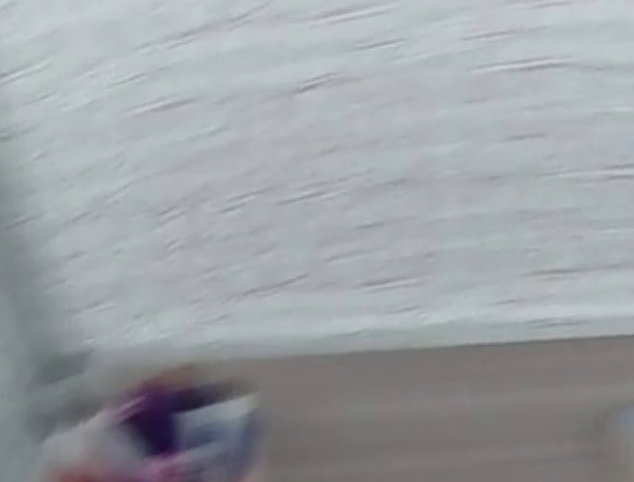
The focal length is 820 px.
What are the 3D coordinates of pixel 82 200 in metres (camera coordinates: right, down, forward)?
(-0.180, -0.035, 0.604)

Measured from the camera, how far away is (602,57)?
1.678 ft

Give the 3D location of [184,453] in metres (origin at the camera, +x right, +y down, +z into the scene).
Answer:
(-0.057, 0.089, 0.336)

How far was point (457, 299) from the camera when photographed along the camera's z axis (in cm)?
61.0

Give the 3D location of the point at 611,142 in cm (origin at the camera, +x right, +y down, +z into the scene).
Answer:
(20.3, -7.3, 53.9)

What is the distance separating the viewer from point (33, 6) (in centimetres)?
53.5

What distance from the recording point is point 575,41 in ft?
1.674

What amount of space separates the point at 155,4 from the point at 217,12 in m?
0.044

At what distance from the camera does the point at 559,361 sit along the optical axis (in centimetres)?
55.2

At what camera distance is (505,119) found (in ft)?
1.779

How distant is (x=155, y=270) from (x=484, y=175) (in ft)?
0.851

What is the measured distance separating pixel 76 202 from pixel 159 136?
3.49 inches

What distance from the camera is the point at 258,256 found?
0.611 m

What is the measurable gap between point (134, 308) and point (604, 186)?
374 millimetres

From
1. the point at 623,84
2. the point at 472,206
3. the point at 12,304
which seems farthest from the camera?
the point at 12,304

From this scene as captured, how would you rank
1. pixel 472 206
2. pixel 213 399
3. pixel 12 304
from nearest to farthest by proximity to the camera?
pixel 213 399 → pixel 472 206 → pixel 12 304

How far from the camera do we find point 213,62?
0.546m

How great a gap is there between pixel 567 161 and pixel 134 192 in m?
0.314

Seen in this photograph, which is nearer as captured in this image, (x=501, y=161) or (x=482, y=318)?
(x=501, y=161)

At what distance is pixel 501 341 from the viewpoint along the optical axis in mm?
594

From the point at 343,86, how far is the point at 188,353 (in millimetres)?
246

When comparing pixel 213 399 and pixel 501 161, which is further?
pixel 501 161

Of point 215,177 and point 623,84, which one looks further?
point 215,177
